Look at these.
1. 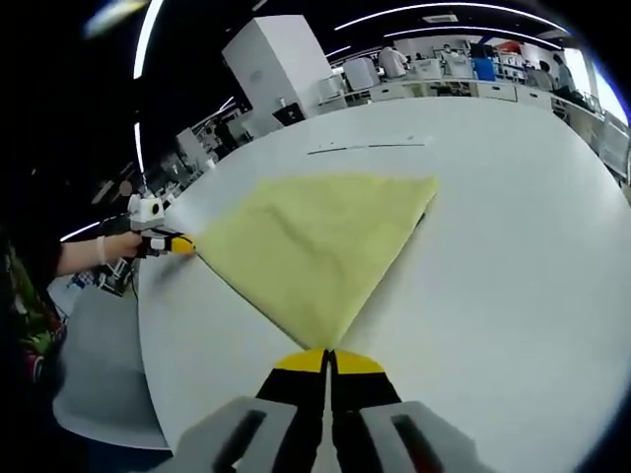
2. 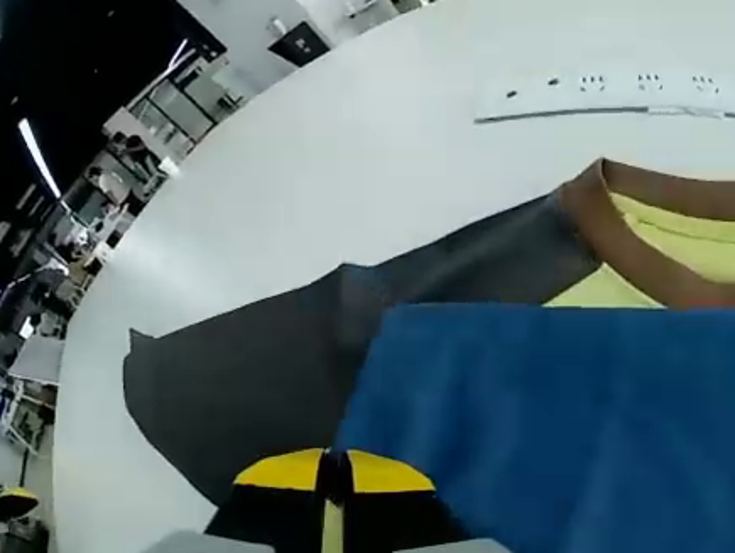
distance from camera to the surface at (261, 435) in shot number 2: 15 cm
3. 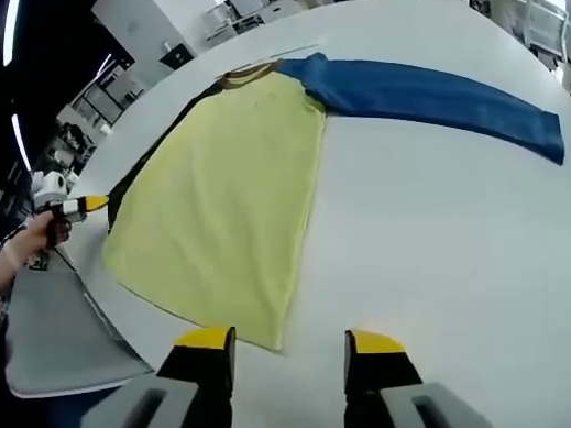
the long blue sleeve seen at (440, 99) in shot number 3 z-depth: 17 cm
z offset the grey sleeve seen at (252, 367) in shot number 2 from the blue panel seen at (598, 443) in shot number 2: 11 cm
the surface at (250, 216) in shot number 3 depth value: 19 cm
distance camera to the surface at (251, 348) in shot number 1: 16 cm
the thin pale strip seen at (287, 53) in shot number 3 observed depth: 40 cm
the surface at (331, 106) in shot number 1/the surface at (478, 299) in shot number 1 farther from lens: the surface at (331, 106) in shot number 1
